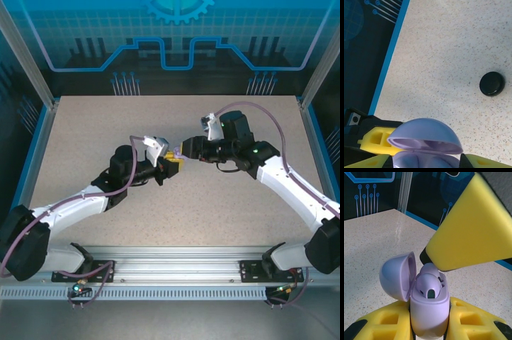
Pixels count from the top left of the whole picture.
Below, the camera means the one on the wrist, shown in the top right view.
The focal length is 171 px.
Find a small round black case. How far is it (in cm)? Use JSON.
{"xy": [492, 83], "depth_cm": 32.3}
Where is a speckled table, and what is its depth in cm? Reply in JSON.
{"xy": [493, 32], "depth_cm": 36.3}
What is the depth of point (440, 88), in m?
0.447
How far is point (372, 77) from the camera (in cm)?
73.4
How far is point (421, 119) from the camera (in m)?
0.106
